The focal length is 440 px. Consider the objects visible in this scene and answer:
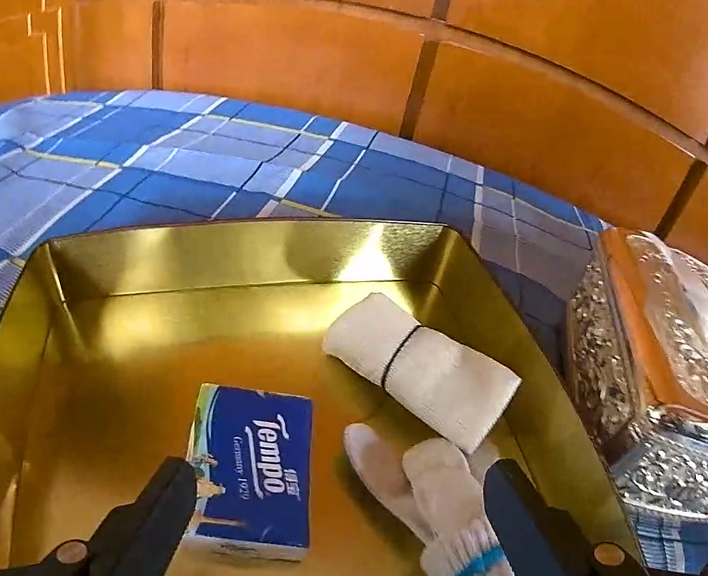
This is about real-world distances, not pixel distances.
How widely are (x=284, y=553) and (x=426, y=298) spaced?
20.5 cm

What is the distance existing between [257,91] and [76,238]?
1.363 feet

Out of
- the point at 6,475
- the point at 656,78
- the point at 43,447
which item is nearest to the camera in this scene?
the point at 6,475

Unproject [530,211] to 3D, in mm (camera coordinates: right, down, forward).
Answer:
(196, -89, 458)

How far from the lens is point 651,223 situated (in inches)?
20.09

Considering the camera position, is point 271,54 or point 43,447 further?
point 271,54

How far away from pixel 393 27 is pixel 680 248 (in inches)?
19.46

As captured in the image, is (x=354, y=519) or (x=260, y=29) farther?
(x=260, y=29)

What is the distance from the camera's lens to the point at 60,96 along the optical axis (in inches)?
21.64

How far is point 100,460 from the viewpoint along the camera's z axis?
18.0 centimetres

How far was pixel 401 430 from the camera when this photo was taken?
0.224 meters

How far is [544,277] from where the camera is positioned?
0.364 m

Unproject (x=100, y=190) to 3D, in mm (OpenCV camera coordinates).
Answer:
(-233, -97, 355)

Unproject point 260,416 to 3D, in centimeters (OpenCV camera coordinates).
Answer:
(-4.1, 5.6, 18.3)

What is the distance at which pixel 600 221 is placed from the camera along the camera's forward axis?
1.634 feet

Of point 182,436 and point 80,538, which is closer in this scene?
point 80,538

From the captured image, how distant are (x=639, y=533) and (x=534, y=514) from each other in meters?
0.197

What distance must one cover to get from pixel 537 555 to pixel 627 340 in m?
0.161

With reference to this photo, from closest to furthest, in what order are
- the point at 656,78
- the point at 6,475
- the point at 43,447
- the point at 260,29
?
the point at 6,475 < the point at 43,447 < the point at 656,78 < the point at 260,29

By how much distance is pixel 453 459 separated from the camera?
188 millimetres

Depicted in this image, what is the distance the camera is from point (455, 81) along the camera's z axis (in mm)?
489

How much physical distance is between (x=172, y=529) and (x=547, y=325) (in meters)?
0.301

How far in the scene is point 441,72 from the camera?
0.487 meters
